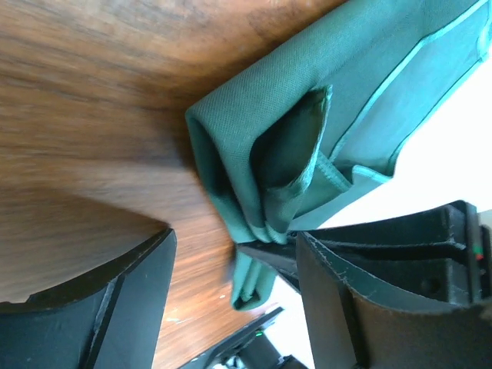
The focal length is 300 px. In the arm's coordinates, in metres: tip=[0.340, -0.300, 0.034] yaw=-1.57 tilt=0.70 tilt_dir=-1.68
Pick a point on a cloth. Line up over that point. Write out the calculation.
Cloth: at (294, 138)
Where the gripper would land: (215, 215)
Gap right in the picture ~ 0.027 m
Gap up in the picture ~ 0.054 m
Picture right, in the arm's axes = (cos(yaw), sin(yaw)) = (cos(-1.57), sin(-1.57)) = (0.001, -1.000)
Picture up, in the arm's axes = (-sin(yaw), cos(yaw)) = (1.000, 0.001)
Move = gap right * picture right + gap up * picture up = 0.027 * (0.001, -1.000) + 0.054 * (1.000, 0.001) = (0.054, -0.027) m
Target = tip + move = (0.340, -0.300) + (0.054, -0.027) = (0.394, -0.327) m
Distance to move = sqrt(0.054**2 + (-0.027)**2) = 0.060 m
Lined up before the move (within 0.02 m)? 0.060 >= 0.02, so no
